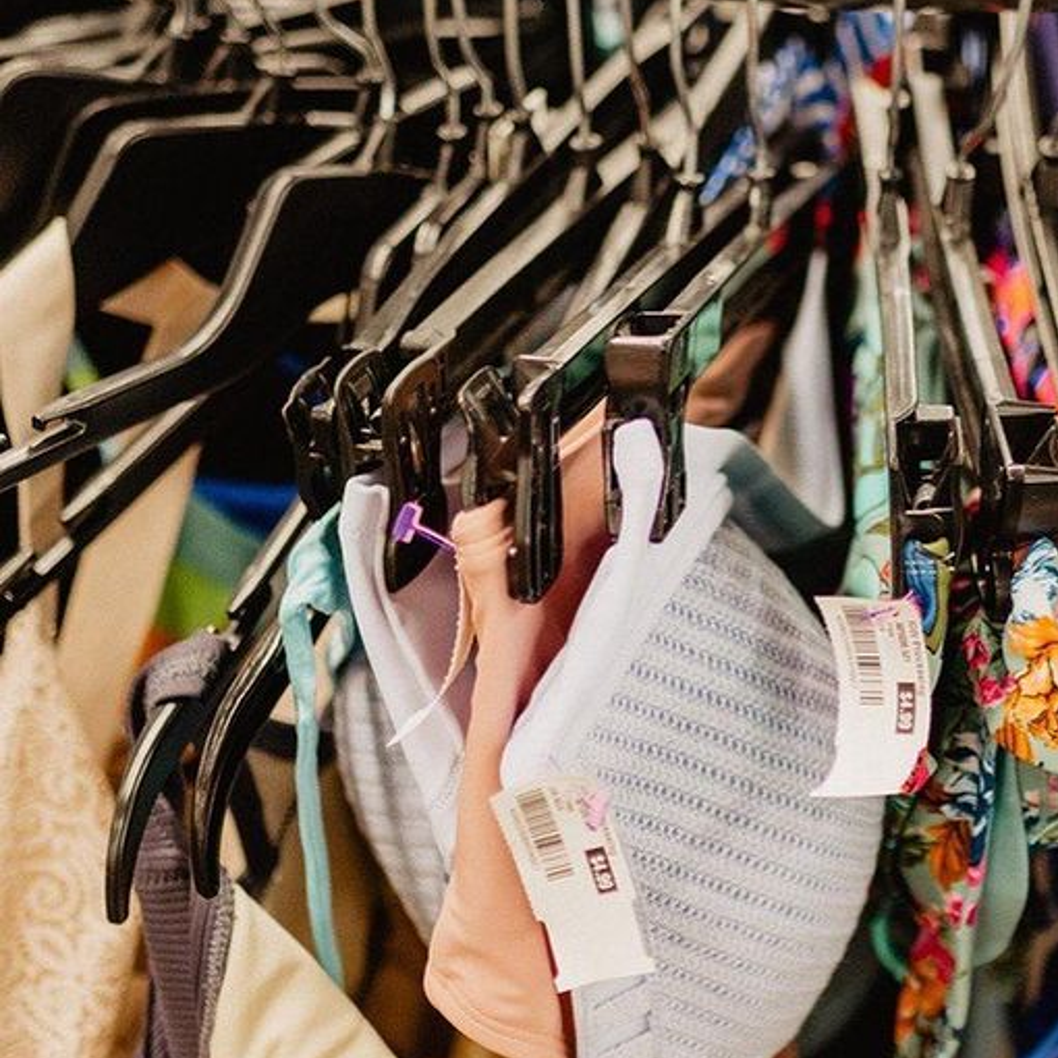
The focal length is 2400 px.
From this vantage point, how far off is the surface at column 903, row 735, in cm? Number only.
66.6
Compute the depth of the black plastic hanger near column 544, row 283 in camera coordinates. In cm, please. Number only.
75.1
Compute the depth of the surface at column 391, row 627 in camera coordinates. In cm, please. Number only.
67.9
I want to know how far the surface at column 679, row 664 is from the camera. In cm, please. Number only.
69.0
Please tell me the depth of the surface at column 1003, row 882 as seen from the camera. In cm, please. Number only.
73.9
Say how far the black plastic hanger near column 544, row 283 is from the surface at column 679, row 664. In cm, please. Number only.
14.1
